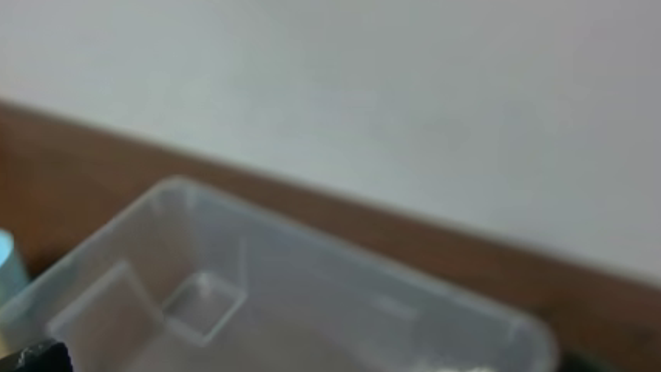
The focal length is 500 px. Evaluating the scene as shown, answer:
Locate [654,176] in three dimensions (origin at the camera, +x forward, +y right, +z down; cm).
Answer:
(48.2, 30.2, -0.8)

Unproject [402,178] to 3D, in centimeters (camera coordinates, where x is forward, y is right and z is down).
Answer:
(61.7, 8.6, -0.9)

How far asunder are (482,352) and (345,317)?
0.429 ft

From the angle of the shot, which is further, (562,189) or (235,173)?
(235,173)

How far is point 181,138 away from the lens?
762 mm

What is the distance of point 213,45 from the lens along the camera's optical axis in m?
0.62

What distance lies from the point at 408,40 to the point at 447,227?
24.5 centimetres

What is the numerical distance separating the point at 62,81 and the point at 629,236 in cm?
84.0

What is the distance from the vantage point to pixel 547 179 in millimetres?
528

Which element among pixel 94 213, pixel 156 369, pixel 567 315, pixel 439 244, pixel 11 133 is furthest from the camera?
pixel 11 133

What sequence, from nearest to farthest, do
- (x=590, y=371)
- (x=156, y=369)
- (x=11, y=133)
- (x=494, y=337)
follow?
(x=590, y=371) → (x=494, y=337) → (x=156, y=369) → (x=11, y=133)

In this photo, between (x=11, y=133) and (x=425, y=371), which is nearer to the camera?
(x=425, y=371)

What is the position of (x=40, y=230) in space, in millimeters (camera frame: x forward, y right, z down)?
(662, -397, 61)

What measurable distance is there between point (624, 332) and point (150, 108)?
26.50 inches

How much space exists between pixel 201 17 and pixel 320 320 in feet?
1.25

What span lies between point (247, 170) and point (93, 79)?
291 mm

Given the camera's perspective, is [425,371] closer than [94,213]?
Yes

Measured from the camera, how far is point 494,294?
1.810 ft

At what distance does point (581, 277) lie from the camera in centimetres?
56.5

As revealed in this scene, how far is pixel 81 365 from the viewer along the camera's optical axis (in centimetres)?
46.1

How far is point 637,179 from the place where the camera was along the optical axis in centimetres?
48.9

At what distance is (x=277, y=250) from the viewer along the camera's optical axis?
0.47 meters

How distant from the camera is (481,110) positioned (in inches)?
20.25
